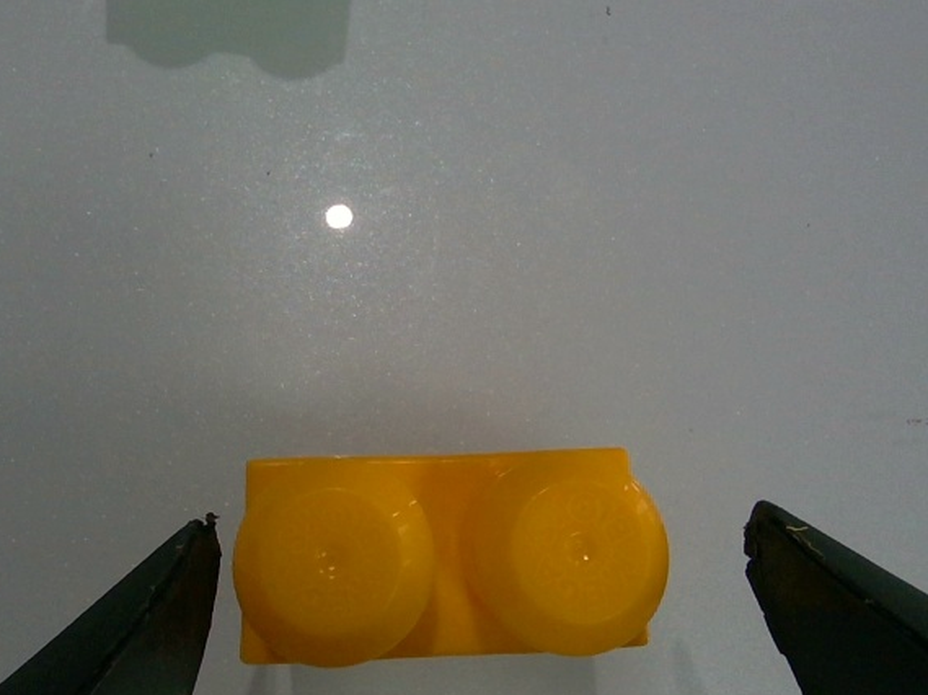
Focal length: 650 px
So is the yellow block located at (371, 558) left of the fingers, or right of them?

left

I'd like the distance from the camera to the yellow block located at (371, 558). Answer in inches. Number only.

3.3

